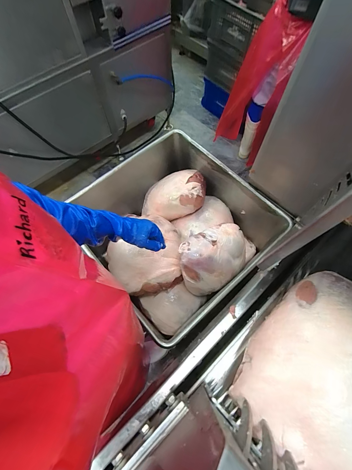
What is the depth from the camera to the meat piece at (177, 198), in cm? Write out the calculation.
Opposite edges: (142, 207), (205, 187)
True size across the view: about 31.5 cm
Size in the image = sqrt((205 - 142)^2 + (207 - 187)^2) = 66 px
Focal length: about 230 px
Depth = focal length * true size / size in the image = 230 * 31.5 / 66 = 109.8 cm
